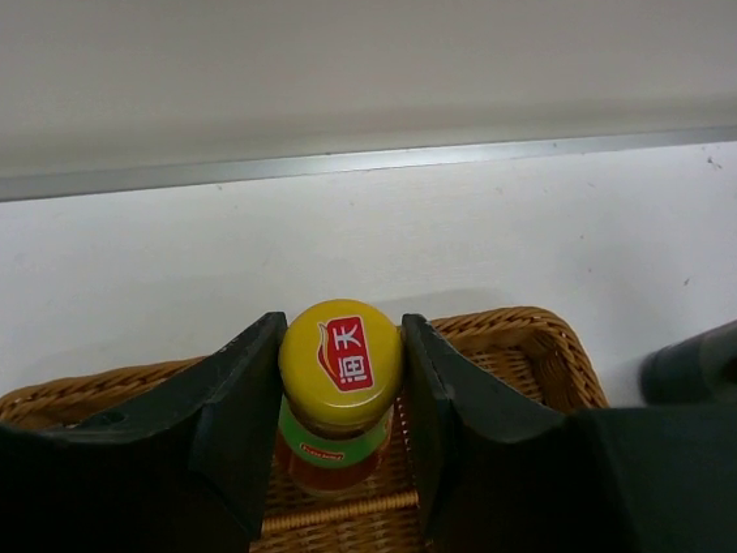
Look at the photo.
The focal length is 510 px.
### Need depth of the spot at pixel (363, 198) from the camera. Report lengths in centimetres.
About 45.1 centimetres.

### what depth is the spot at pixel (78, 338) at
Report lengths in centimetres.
Depth: 38.5 centimetres.

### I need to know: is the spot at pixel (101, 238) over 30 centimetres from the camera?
yes

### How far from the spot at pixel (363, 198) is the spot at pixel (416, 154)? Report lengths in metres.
I get 0.074 metres.

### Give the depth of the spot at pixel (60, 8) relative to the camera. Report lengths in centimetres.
Approximately 30.1 centimetres.

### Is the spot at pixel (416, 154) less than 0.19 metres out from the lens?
no

